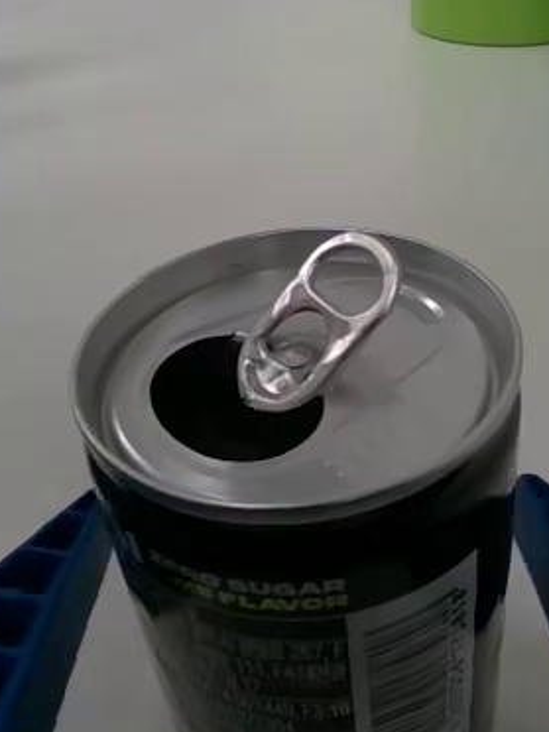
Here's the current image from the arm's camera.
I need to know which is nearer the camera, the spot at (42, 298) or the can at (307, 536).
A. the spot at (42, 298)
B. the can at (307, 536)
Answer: B.
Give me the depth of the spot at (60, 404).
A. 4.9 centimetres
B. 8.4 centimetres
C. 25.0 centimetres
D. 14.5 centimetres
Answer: C.
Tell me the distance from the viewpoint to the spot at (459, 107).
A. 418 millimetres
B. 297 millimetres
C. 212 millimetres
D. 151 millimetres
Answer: A.
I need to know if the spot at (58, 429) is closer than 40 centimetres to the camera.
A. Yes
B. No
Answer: A.
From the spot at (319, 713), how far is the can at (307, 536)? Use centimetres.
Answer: 2.8 centimetres.
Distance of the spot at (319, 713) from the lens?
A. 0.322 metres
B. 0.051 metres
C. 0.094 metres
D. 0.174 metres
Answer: C.
